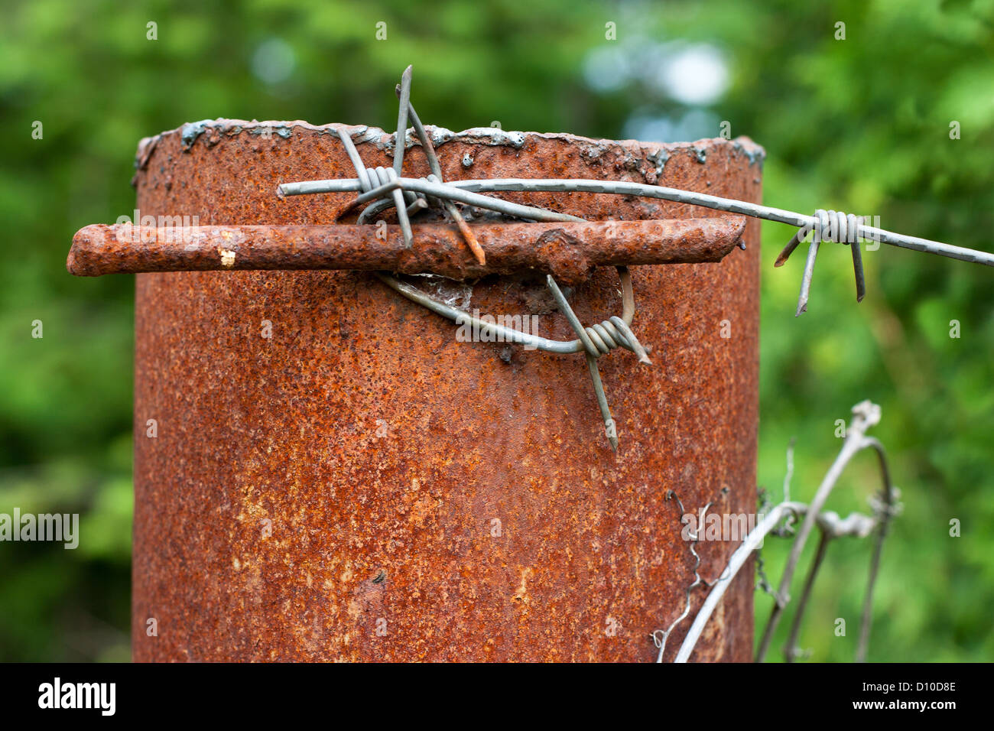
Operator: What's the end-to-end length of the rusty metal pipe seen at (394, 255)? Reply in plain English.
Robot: Maybe 4.3 inches.
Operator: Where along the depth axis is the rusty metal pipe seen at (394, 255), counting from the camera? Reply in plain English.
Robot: 8.7 inches, roughly.
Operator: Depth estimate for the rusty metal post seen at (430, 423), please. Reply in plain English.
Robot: I'd say 9.0 inches.
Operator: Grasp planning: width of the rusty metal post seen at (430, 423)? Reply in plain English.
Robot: Around 4.3 inches across.
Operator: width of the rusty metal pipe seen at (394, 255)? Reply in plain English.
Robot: My estimate is 0.3 inches.
